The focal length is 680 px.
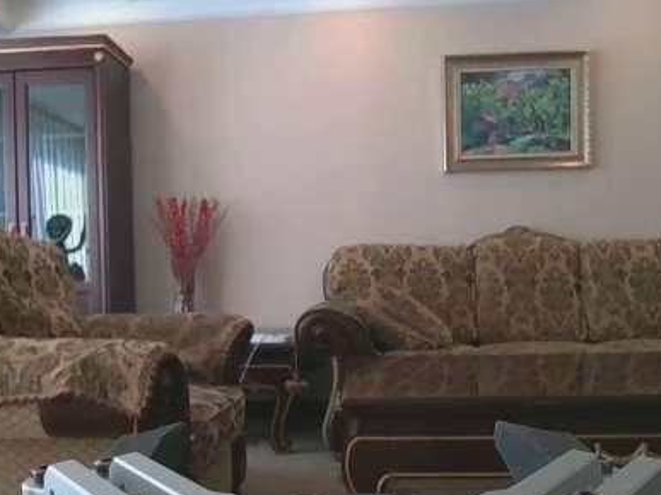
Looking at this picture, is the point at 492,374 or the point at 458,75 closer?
the point at 492,374

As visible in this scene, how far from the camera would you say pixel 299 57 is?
3849 millimetres

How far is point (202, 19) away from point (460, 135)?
1605 millimetres

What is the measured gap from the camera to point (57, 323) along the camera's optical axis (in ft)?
6.605

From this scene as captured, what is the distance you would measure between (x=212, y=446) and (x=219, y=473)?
0.361 metres

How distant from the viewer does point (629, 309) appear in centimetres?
334.3

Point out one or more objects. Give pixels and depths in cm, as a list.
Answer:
- table [593,383]: 174.5 cm

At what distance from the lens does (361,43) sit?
383.6 centimetres

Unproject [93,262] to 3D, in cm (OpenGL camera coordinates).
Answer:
(-123.1, -7.7, -344.4)

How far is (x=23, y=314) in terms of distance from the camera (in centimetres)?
190.6

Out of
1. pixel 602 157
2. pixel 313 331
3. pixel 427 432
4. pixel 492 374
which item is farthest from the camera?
pixel 602 157

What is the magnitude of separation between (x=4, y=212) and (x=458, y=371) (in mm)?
2624

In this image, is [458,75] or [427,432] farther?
[458,75]

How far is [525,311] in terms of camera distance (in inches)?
133.45

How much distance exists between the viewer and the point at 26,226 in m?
3.401

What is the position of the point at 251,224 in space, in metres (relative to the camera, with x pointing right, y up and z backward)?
(-0.448, 0.127, -3.817)

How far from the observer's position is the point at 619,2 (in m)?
3.775

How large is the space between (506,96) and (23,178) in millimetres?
2621
